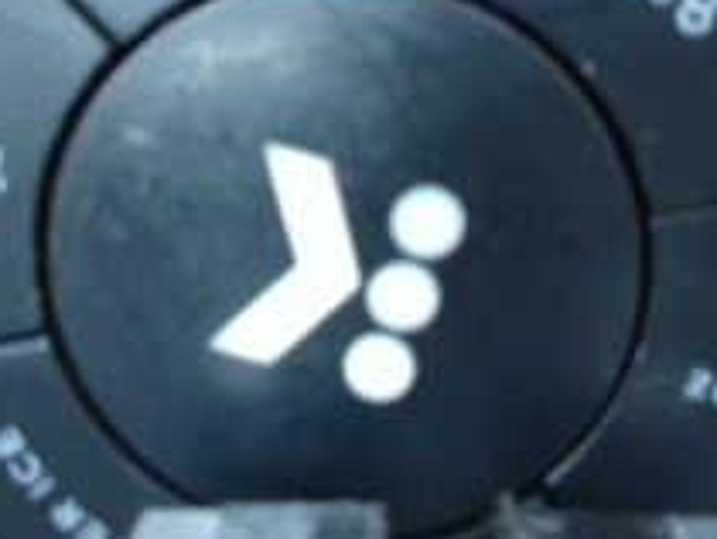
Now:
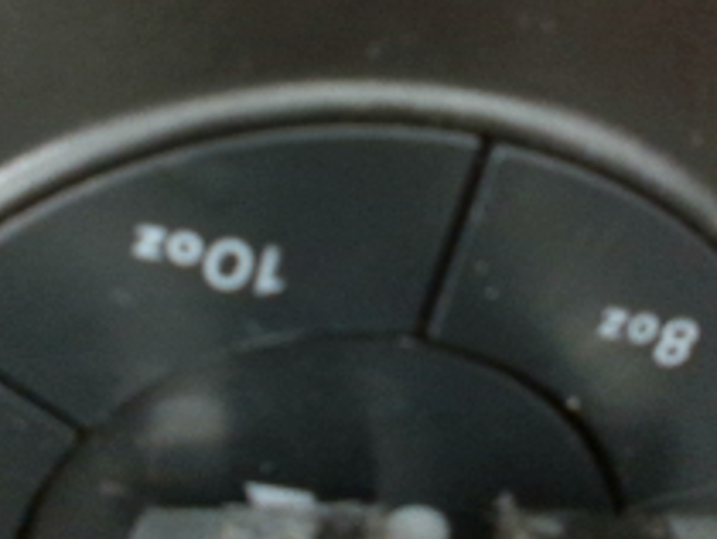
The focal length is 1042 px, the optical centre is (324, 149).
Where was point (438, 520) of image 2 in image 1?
[450, 198]
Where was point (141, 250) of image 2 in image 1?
out of view
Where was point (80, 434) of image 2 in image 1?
[112, 48]
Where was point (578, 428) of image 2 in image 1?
[596, 101]
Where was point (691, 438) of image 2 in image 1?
out of view
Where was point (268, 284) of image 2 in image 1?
out of view
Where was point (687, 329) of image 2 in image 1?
out of view
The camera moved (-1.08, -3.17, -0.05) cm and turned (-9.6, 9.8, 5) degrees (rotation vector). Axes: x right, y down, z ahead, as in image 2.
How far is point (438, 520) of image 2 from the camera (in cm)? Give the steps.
Same point in image 1: (450, 198)
Lens distortion: small
Corrected for the turn = (450, 198) rotated by (9.6, -9.8, -5) degrees = (267, 19)
Shift in y = 19 − 520 = -501 px
Pixels from centre = 19 − 149 = -130 px
Depth = (focal length × move down − pixels from centre × move ahead) ÷ shift = (1042 × (-3.17) − (-130) × (-0.05)) ÷ (-501) = (-3303.14 − 6.5) ÷ (-501) = -3309.64 ÷ (-501) = 6.6 cm
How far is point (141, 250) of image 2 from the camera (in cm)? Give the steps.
Same point in image 1: out of view, so can't triangulate
Depth ≈ 5.6 cm
